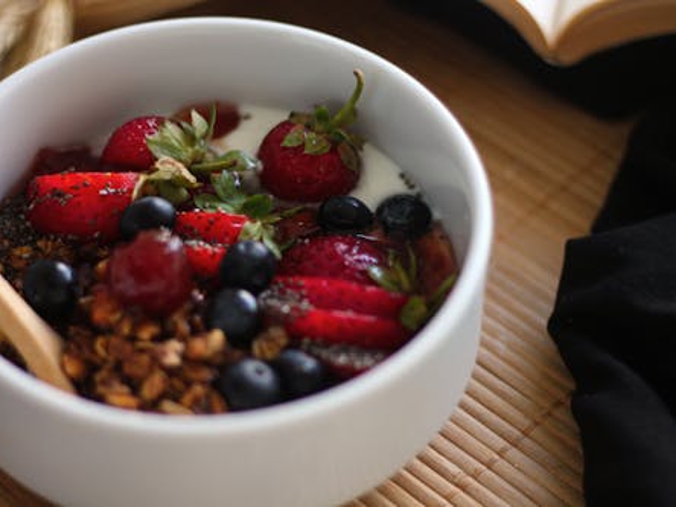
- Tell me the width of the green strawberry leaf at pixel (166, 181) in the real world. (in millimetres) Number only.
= 12
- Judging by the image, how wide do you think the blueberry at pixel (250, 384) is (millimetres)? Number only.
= 14
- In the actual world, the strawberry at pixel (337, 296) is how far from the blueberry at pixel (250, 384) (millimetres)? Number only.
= 37
